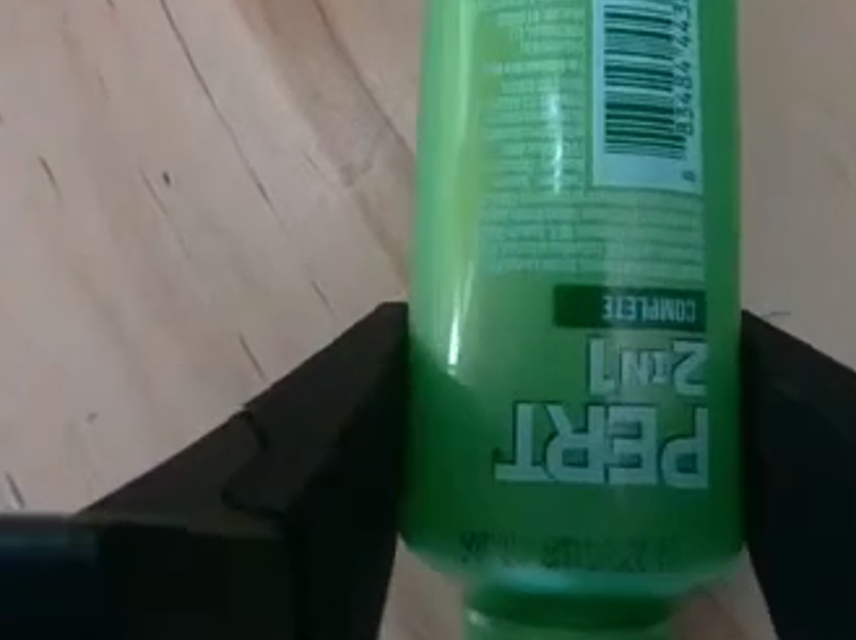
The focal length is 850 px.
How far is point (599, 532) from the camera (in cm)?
7.9
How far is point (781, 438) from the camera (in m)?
0.08
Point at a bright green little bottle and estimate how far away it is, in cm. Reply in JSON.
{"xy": [571, 131], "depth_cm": 8.6}
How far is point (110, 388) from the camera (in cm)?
9.8
